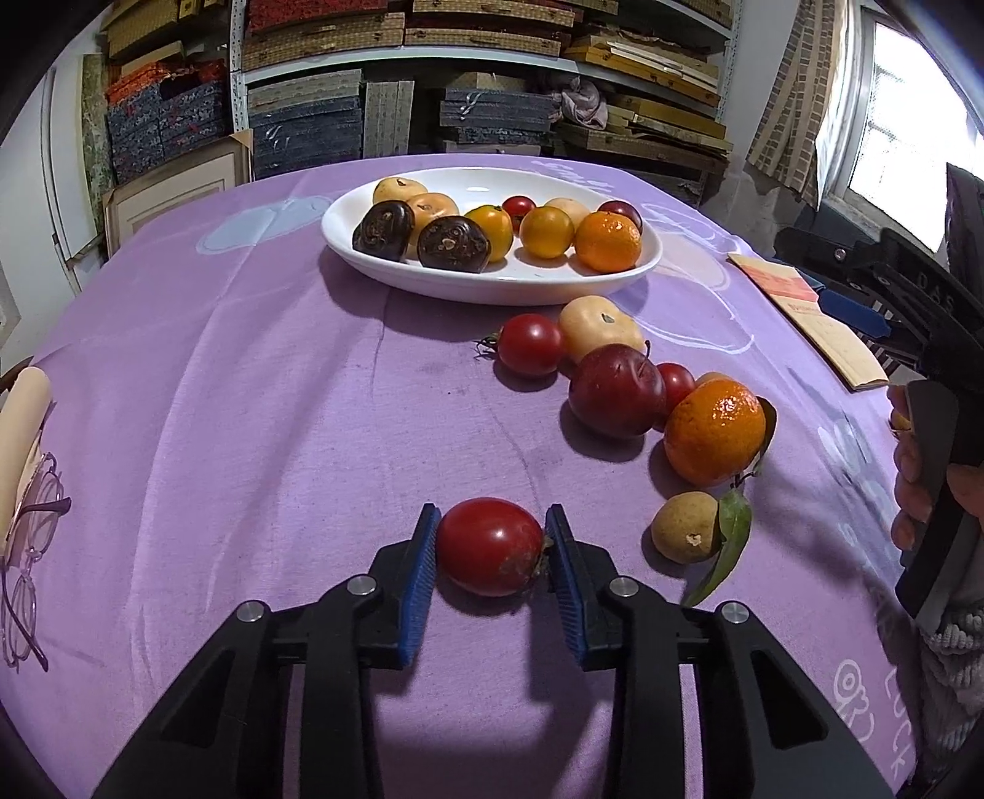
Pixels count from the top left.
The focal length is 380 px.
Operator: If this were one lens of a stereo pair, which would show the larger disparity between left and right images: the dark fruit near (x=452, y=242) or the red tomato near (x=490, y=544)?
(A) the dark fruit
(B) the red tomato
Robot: B
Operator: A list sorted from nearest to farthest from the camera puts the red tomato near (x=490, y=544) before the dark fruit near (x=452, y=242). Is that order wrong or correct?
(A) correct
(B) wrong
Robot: A
